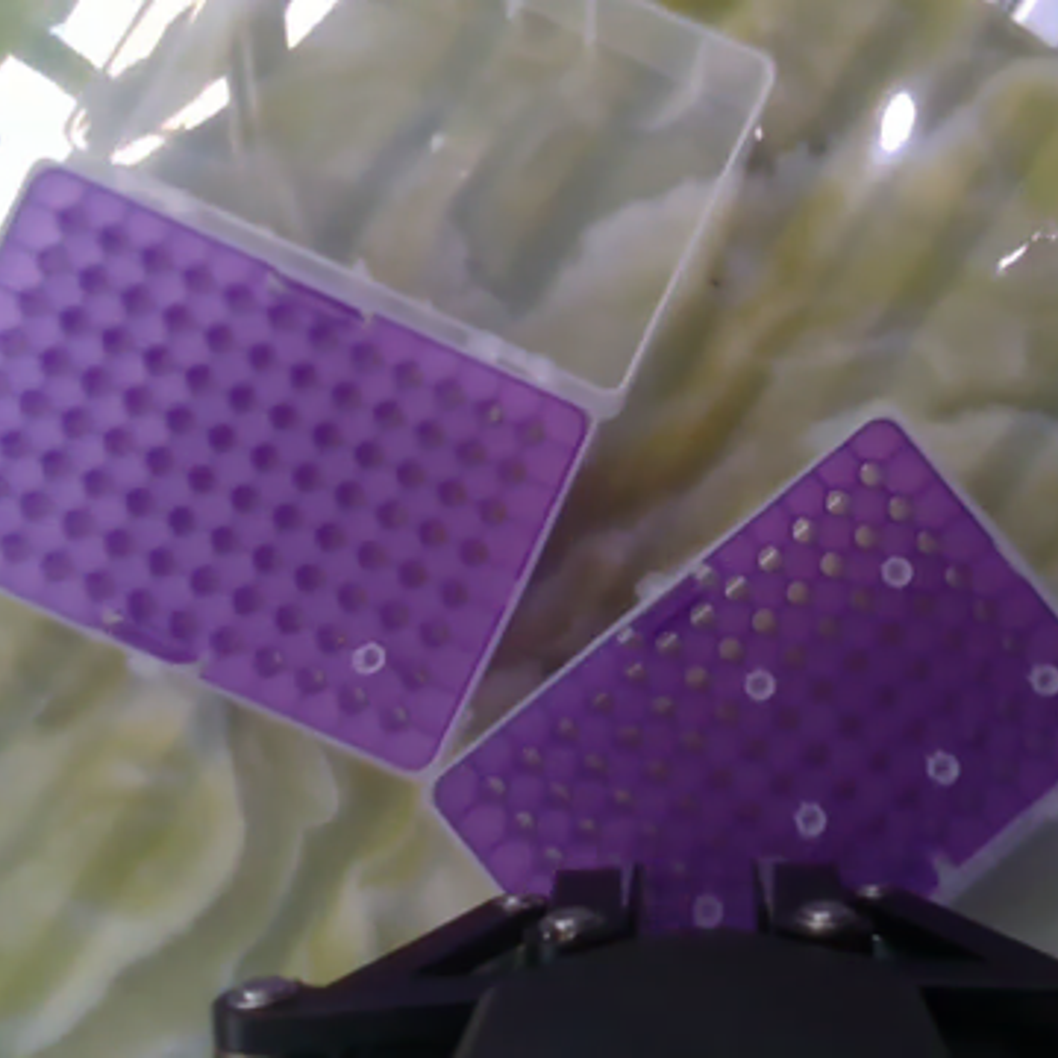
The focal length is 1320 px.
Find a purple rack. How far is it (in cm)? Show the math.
Position in the image: (207, 459)
Edges: (146, 652), (315, 290)
Apparent size = √((315 - 146)² + (652 - 290)²) = 400 px
True size ≈ 7.8 cm
Distance = focal length · true size / apparent size = 1320 · 7.8 / 400 = 25.7 cm
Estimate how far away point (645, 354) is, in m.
0.31
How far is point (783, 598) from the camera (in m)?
0.27
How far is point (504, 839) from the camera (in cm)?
26.2
